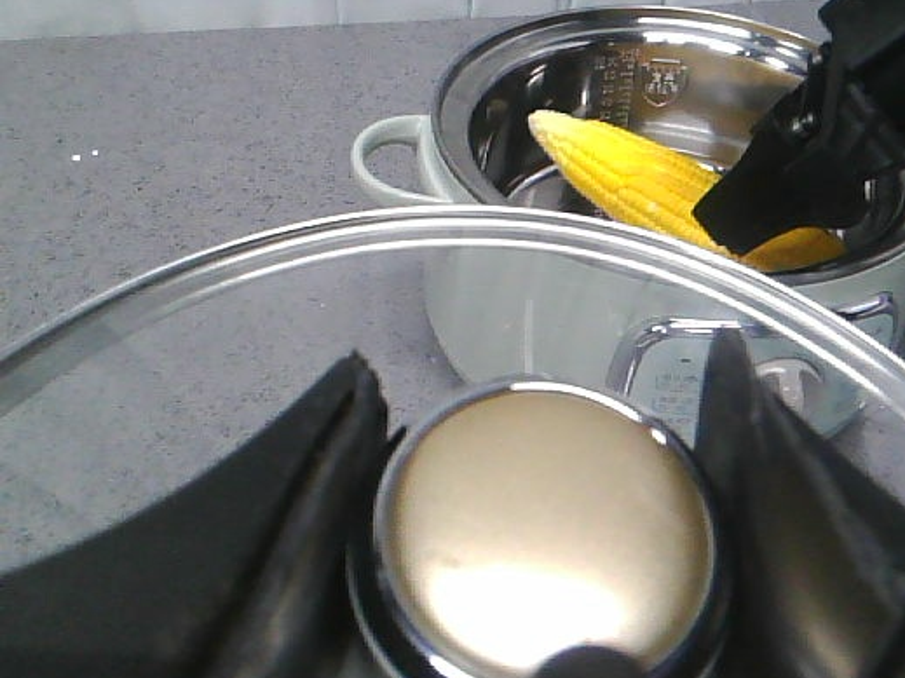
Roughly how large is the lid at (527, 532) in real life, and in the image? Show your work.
True size ≈ 3.7 cm
Opposite edges: (378, 553), (706, 508)
Size in the image = √((706 − 378)² + (553 − 508)²) = 331 px
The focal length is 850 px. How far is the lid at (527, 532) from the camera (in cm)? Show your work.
Distance from the camera = focal length × true size ÷ size in the image = 850 × 3.7 ÷ 331 = 9.5 cm
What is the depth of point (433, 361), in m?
0.429
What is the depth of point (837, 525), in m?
0.080
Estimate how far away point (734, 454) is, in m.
0.105
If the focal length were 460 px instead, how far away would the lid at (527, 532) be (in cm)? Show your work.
Distance from the camera = focal length × true size ÷ size in the image = 460 × 3.7 ÷ 331 = 5.1 cm
